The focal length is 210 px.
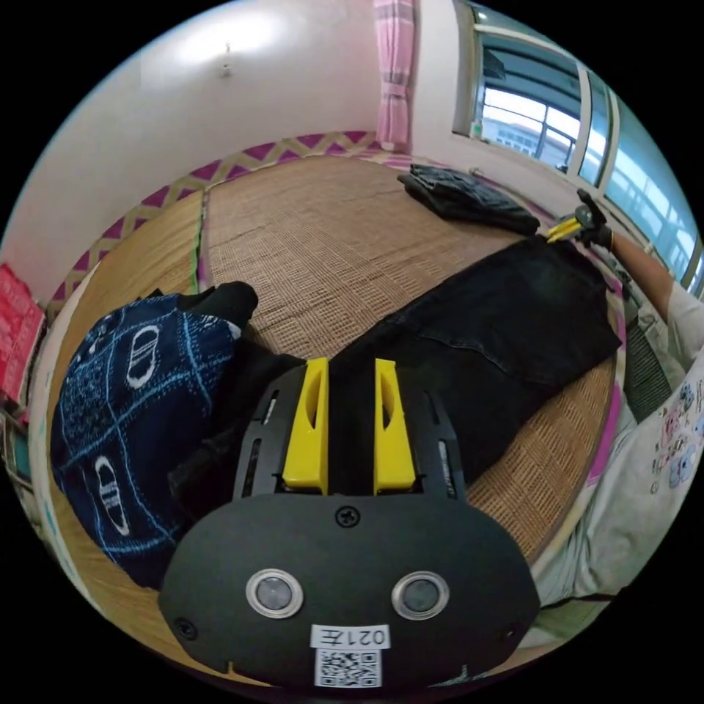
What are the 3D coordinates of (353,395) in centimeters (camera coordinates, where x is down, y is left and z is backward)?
(3.8, 0.1, -20.9)

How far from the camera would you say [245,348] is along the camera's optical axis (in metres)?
0.199

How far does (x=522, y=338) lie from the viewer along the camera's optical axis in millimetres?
241

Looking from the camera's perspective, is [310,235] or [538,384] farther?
[310,235]

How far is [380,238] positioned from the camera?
0.374 meters

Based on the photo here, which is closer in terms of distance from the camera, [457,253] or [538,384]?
[538,384]

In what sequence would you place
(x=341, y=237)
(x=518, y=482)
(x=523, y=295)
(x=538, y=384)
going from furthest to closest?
(x=341, y=237), (x=523, y=295), (x=538, y=384), (x=518, y=482)

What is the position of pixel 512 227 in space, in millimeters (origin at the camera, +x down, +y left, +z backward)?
(-377, -461, -423)

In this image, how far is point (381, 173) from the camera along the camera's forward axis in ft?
2.292

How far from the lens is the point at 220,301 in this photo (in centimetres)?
18.3

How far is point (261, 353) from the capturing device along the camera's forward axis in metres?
0.202

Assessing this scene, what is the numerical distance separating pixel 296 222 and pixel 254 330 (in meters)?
0.335

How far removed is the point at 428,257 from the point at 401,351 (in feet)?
0.736

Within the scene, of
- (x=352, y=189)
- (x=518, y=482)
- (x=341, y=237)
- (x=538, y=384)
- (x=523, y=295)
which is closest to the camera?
(x=518, y=482)

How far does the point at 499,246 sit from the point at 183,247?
815 mm

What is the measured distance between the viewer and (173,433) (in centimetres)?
12.7

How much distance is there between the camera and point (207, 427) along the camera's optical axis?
154 millimetres

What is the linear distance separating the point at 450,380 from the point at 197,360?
9.89 inches

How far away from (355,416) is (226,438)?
0.399 ft

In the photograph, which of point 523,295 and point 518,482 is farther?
point 523,295

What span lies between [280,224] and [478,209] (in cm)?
50.9

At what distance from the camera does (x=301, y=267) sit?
12.96 inches

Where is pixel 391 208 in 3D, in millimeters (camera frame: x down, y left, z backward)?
(-394, -98, -461)
